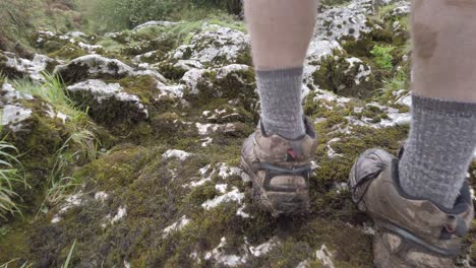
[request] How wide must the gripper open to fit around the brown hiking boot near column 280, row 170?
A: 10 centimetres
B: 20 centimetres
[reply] A
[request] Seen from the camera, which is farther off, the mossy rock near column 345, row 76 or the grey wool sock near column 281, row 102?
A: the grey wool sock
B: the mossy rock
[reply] B
